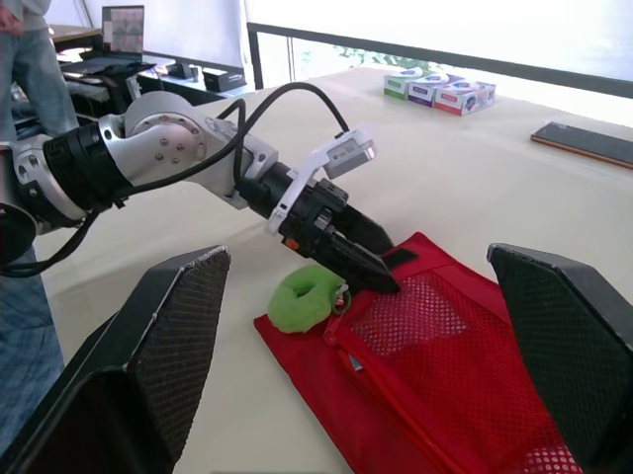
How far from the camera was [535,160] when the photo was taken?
0.502 meters

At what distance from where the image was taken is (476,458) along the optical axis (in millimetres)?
209

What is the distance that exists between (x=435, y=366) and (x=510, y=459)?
6.5 cm

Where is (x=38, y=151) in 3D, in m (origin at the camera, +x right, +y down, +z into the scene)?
(-0.203, -0.062, 0.274)

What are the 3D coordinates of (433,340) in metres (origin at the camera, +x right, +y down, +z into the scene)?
(0.080, 0.073, 0.269)

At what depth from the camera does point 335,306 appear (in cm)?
29.5

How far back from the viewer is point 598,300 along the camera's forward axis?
0.218ft

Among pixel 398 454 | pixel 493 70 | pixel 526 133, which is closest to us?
pixel 398 454

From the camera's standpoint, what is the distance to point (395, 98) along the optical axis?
2.342 ft

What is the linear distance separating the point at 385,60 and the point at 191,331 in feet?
3.446

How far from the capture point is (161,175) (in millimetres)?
297

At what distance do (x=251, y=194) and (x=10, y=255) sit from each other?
17.7 cm

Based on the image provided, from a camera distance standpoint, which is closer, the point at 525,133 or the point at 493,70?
the point at 525,133

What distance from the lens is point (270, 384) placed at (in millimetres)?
261

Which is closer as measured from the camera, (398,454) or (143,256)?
(398,454)

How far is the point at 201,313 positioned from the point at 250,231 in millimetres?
321

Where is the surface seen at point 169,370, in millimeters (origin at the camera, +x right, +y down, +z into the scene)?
(-26, 23, 66)

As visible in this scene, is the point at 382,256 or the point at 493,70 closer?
the point at 382,256

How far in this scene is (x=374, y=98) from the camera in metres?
0.722

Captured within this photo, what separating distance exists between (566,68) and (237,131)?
71.2 centimetres

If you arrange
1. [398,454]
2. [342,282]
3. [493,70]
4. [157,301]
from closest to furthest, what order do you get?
[157,301] < [398,454] < [342,282] < [493,70]

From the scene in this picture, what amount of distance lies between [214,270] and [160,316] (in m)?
0.028

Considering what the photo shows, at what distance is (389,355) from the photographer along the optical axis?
26.5 centimetres
